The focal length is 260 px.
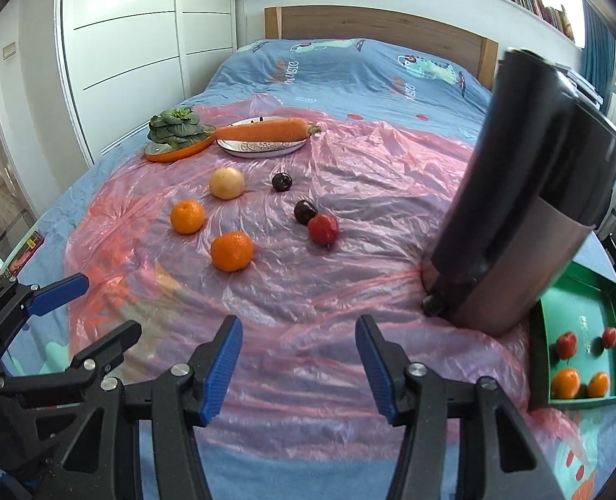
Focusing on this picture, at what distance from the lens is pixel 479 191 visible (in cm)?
10.6

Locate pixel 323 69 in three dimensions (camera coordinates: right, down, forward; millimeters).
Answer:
(78, -794, 914)

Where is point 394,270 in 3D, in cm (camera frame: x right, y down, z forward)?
(9.1, 2.2, 25.9)

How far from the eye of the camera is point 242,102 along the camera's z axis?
566mm

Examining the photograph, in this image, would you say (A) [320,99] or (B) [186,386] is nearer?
(B) [186,386]

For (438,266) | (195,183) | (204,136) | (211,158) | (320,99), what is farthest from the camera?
(320,99)

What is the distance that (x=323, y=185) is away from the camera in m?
0.348

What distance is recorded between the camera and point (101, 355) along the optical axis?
0.096 metres

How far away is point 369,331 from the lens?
103 mm

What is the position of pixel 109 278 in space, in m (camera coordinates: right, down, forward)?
(-0.238, 0.034, 0.238)

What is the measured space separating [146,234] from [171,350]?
0.568 ft

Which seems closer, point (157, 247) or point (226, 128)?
point (157, 247)

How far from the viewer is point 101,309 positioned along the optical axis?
0.212 m

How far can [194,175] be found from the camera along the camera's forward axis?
0.382m

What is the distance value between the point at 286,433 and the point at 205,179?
14.55 inches

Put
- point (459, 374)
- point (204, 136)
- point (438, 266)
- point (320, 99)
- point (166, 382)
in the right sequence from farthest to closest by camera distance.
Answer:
1. point (320, 99)
2. point (204, 136)
3. point (459, 374)
4. point (438, 266)
5. point (166, 382)

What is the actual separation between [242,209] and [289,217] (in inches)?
2.52

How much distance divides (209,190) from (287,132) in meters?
0.190

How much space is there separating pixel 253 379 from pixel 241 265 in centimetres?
11.7

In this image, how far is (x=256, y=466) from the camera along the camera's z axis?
13.1 cm

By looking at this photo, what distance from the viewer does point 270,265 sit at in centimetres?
26.4

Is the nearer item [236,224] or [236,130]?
[236,224]

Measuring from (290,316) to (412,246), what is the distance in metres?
0.164
